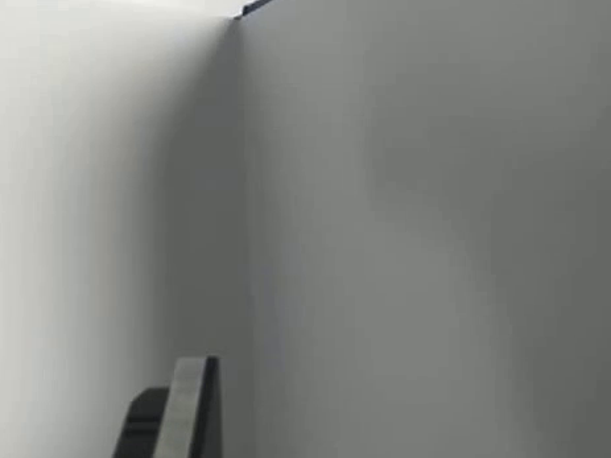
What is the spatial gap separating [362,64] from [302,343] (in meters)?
0.099

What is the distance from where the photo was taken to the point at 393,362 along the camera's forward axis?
0.275m

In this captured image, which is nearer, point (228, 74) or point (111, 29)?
point (111, 29)

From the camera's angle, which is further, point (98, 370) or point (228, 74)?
point (228, 74)

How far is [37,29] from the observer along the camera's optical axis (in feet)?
1.027

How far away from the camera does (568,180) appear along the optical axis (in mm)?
217

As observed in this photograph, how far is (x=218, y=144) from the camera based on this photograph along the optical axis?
1.151 feet

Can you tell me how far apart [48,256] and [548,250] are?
17.1 centimetres

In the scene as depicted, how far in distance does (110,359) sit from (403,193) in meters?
0.123

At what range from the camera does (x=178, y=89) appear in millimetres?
344

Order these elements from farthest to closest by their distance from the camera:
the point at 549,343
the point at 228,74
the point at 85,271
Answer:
the point at 228,74, the point at 85,271, the point at 549,343

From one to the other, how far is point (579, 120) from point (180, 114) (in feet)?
0.560

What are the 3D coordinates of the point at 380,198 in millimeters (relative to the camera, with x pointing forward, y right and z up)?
(280, 23, 9)

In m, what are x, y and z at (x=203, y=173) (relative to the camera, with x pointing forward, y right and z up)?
(0.346, -0.039, 0.021)

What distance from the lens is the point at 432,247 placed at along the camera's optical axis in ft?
0.849

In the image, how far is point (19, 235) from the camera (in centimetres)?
30.3

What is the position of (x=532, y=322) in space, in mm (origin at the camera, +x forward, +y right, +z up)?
(225, 57, -24)

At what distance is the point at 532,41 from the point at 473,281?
6.4 centimetres

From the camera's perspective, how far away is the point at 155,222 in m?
0.333

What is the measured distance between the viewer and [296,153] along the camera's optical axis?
1.065ft

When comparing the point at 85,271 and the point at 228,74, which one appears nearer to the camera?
the point at 85,271

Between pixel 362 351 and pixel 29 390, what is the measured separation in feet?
0.371

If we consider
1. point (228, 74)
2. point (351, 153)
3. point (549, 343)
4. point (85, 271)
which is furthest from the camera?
point (228, 74)
